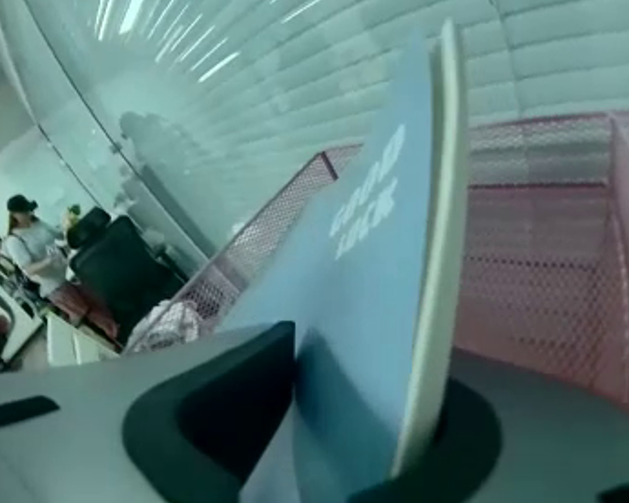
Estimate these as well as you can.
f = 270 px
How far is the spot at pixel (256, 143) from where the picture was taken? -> That's 38.2cm.
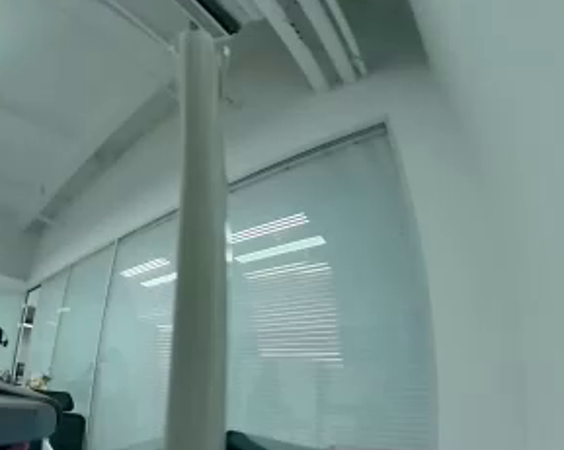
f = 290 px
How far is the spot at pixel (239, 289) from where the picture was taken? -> That's 129.8cm.
